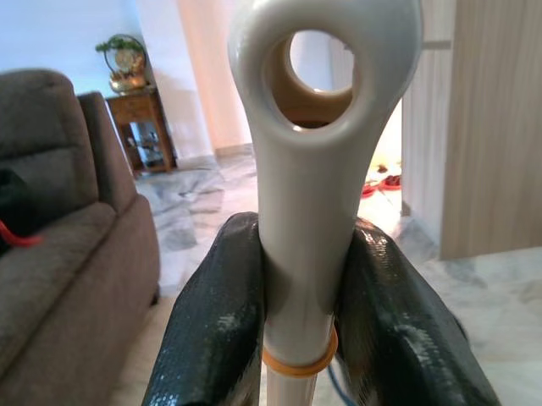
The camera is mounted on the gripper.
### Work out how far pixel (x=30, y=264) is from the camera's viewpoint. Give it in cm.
80.5

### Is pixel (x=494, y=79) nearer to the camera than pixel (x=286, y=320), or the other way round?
pixel (x=286, y=320)

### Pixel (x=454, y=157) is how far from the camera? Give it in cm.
112.1

